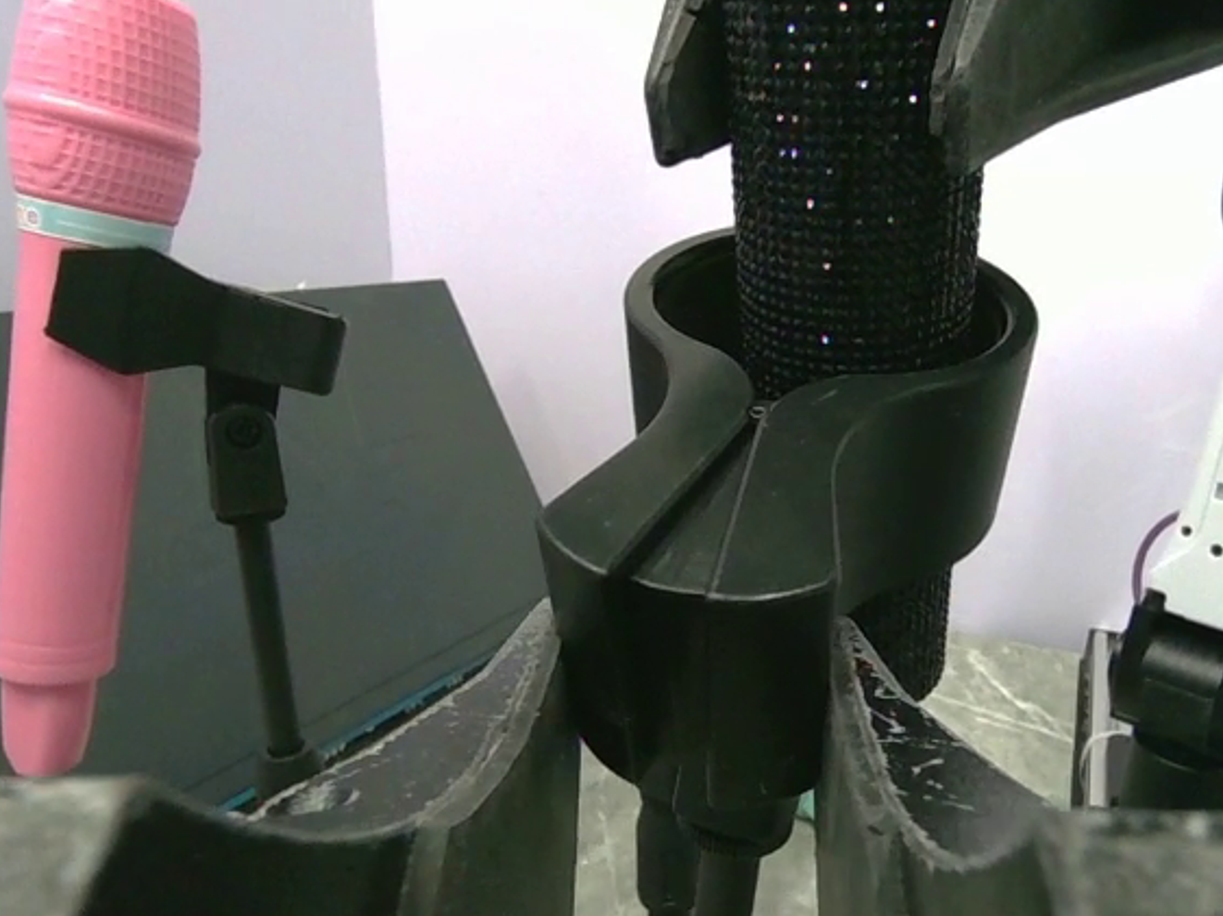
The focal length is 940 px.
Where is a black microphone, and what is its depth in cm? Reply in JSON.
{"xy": [854, 205], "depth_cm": 13.0}
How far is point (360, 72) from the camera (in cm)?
87.2
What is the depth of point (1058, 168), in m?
0.721
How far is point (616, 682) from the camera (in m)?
0.117
